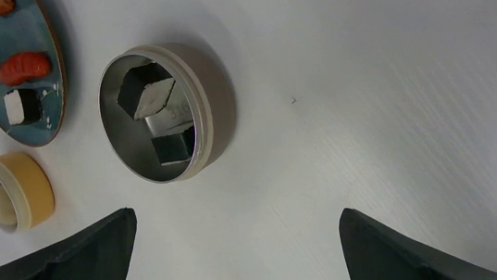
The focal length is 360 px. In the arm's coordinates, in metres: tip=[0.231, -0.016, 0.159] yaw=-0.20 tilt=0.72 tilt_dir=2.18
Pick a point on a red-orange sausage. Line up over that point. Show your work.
Red-orange sausage: at (24, 66)
Where the gripper would land: (346, 127)
Gap right in the image ≈ -0.346 m
Gap up in the image ≈ 0.028 m
Image right, in the arm's axes = (cos(yaw), sin(yaw)) = (cos(-0.20), sin(-0.20)) = (0.980, -0.199)
Image up, in the arm's axes = (-sin(yaw), cos(yaw)) = (0.199, 0.980)
Move = gap right * image right + gap up * image up = -0.346 * (0.980, -0.199) + 0.028 * (0.199, 0.980) = (-0.334, 0.096) m
New position = tip + move = (0.231, -0.016) + (-0.334, 0.096) = (-0.103, 0.080) m
Length of the move = sqrt((-0.334)^2 + 0.096^2) = 0.348 m
Lined up before the move (within 0.02 m)? 0.348 >= 0.02, so no
